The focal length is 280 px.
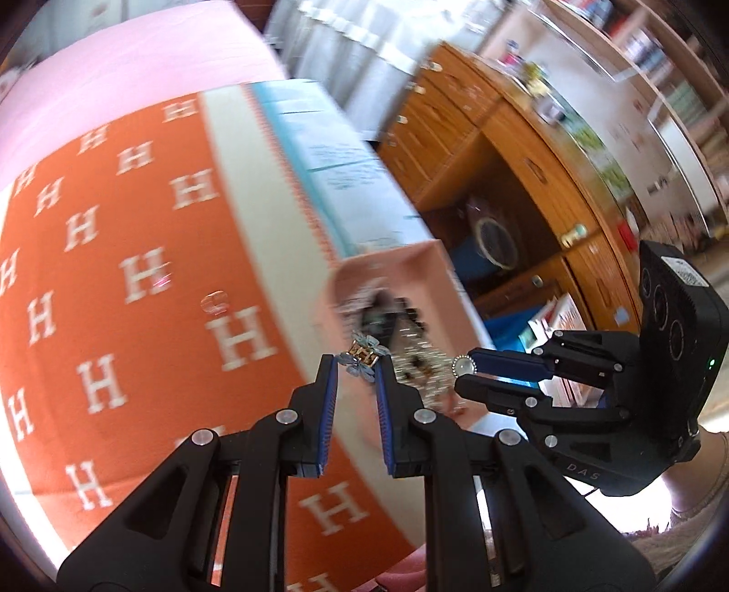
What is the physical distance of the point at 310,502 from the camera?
187 millimetres

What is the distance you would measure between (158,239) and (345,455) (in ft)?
0.893

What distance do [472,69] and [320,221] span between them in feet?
2.953

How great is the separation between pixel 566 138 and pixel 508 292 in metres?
0.692

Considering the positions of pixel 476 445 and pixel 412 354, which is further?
pixel 412 354

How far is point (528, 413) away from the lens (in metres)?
0.114

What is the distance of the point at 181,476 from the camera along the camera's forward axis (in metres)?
0.054

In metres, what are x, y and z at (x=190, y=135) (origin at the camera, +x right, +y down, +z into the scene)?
(-0.221, -0.200, 0.283)

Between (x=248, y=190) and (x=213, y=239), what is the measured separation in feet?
0.237

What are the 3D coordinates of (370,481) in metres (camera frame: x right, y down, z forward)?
(0.012, 0.177, 0.210)

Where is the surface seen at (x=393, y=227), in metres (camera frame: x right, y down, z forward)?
(0.044, -0.071, 0.330)

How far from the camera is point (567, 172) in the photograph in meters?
0.594

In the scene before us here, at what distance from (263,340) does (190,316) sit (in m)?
0.071

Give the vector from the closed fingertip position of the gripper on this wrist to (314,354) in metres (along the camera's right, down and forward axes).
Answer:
(-0.038, 0.026, 0.111)

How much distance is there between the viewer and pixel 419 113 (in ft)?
3.222

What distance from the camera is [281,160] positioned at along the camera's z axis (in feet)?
1.025

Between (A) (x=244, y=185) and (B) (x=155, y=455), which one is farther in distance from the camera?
(A) (x=244, y=185)

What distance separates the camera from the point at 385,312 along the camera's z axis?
0.265m

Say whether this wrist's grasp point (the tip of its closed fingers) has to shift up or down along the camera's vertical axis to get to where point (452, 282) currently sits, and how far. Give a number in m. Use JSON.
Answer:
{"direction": "up", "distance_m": 0.039}

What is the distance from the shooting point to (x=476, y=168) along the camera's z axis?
1.092 m

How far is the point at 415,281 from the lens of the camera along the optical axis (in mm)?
305

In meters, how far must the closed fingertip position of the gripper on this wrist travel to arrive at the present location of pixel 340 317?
0.095

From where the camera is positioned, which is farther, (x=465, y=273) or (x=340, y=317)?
(x=465, y=273)

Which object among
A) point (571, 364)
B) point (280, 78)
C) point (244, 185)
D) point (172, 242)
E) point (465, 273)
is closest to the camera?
point (571, 364)

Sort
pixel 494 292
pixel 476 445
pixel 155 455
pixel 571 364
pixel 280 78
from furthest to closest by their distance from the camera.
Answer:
pixel 494 292
pixel 280 78
pixel 155 455
pixel 571 364
pixel 476 445

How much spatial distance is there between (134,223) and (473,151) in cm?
109.5

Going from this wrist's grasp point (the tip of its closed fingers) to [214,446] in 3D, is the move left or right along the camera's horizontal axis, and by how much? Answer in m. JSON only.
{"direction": "left", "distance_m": 0.042}
